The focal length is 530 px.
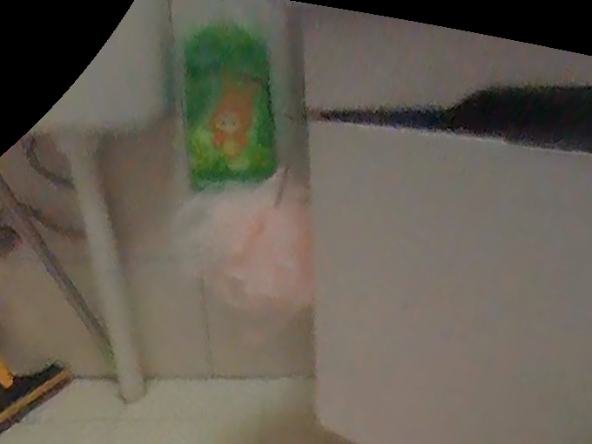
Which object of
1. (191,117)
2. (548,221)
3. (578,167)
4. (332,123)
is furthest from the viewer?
(191,117)

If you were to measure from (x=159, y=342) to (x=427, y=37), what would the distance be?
86.3 centimetres

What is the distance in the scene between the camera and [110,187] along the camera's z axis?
3.025 feet

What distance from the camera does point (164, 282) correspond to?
38.65 inches

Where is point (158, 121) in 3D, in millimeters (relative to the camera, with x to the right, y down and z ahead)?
(-226, -165, 872)

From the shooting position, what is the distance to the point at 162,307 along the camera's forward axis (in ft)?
3.301

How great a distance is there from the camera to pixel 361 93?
520 millimetres

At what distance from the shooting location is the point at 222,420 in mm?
1061

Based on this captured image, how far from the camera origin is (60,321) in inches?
40.76

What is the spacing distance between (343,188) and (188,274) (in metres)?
0.479

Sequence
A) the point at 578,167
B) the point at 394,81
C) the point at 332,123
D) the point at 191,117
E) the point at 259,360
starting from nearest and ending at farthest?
the point at 578,167 < the point at 394,81 < the point at 332,123 < the point at 191,117 < the point at 259,360

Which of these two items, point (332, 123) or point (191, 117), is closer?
point (332, 123)

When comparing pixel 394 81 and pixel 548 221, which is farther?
pixel 394 81

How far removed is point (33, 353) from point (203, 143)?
1.875 feet

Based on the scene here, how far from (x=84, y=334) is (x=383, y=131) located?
2.669 ft

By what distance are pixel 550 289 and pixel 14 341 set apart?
1.003 meters

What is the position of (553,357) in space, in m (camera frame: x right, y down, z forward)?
(0.229, 0.120, 0.473)

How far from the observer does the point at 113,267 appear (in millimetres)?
972

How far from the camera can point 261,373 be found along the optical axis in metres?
1.083

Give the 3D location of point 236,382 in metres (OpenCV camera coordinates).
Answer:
(-0.122, 0.330, 1.093)

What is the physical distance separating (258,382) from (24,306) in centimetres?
47.9

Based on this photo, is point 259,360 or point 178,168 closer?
point 178,168

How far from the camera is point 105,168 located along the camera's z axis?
0.910 meters
